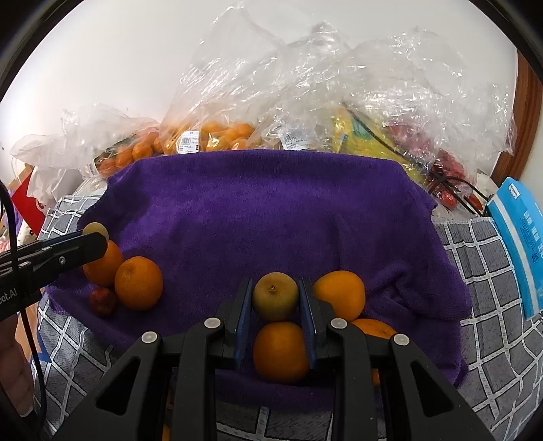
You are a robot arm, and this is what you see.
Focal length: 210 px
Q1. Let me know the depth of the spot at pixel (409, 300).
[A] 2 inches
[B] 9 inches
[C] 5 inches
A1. C

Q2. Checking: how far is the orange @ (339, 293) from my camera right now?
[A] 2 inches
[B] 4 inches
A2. B

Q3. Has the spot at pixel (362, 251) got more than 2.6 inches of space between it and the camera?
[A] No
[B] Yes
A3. B

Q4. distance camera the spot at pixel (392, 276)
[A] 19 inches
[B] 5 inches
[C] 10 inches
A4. B

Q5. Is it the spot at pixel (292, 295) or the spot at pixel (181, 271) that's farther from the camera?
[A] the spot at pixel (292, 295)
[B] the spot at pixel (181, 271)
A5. B

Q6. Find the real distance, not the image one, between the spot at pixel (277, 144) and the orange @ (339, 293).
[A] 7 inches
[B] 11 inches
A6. A

